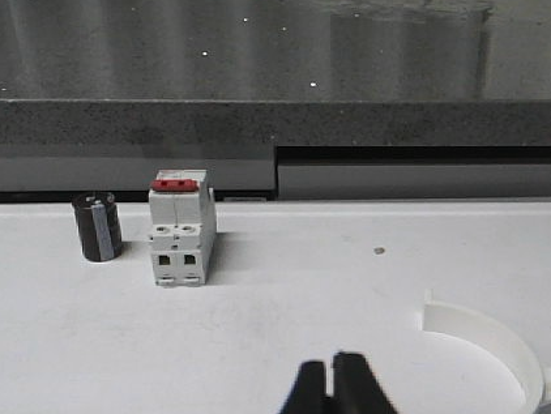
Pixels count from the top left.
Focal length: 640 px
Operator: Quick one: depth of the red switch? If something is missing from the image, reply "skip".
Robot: 45.1 cm
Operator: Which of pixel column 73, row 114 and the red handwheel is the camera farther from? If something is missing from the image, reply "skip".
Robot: skip
